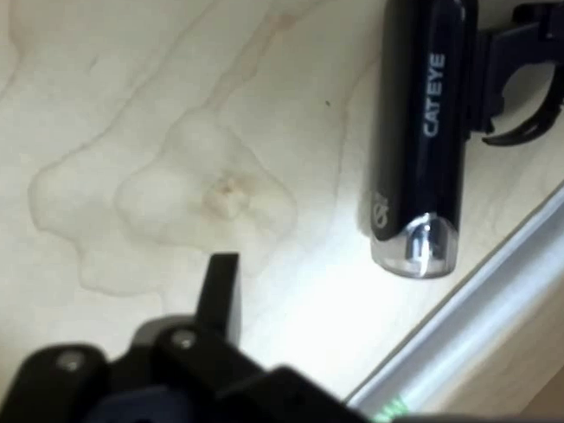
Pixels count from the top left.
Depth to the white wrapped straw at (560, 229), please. 214 mm
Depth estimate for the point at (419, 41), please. 171 mm
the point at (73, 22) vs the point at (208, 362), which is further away The point at (73, 22)
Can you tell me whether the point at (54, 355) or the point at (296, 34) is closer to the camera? The point at (54, 355)
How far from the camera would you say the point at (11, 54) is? 206 mm
